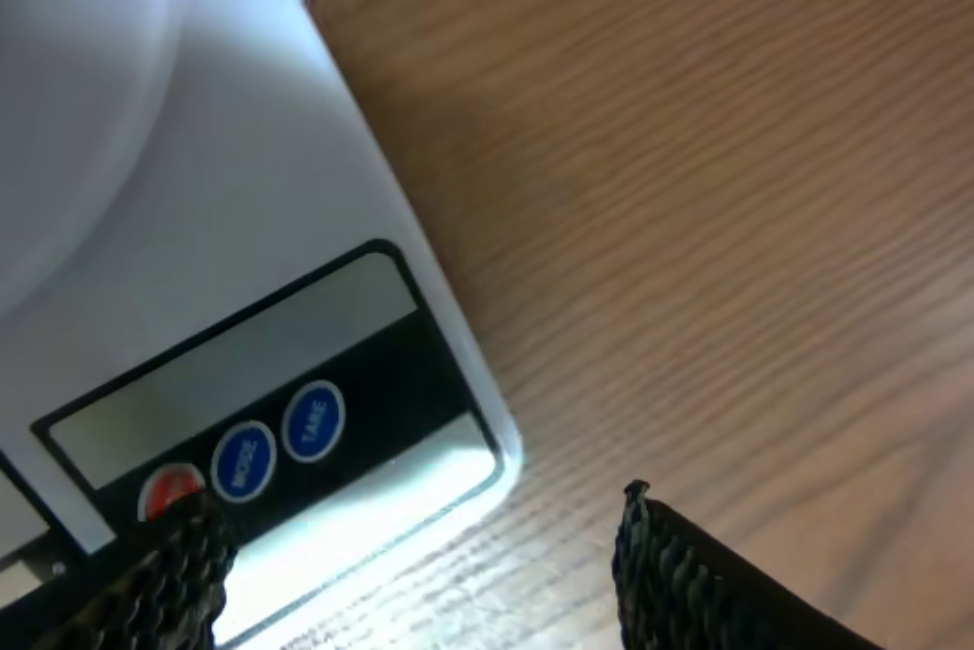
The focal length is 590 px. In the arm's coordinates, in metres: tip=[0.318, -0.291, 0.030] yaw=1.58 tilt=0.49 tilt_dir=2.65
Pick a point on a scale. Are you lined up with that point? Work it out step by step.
Scale: pixel (252, 363)
Where the gripper would land: (397, 496)
Offset right in the image ≈ -0.027 m
Offset up in the image ≈ 0.027 m
Image right, in the arm's axes = (cos(yaw), sin(yaw)) = (cos(1.58), sin(1.58)) = (-0.009, 1.000)
Image up, in the arm's axes = (-sin(yaw), cos(yaw)) = (-1.000, -0.009)
Move = offset right × image right + offset up × image up = -0.027 × (-0.009, 1.000) + 0.027 × (-1.000, -0.009) = (-0.027, -0.027) m
Target = tip + move = (0.318, -0.291) + (-0.027, -0.027) = (0.291, -0.318) m
Distance to move = √((-0.027)² + (-0.027)²) = 0.038 m
Lined up (within 0.02 m)? 0.038 ≥ 0.02, so no
